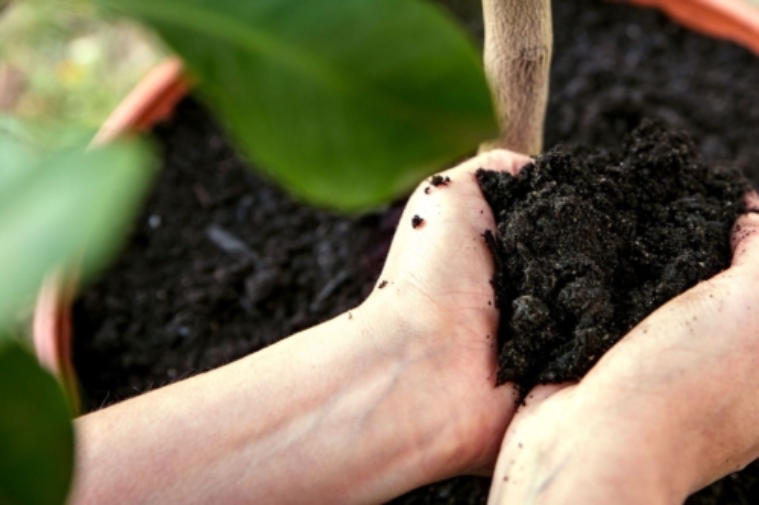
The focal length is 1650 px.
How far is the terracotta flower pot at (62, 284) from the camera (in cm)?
59.8
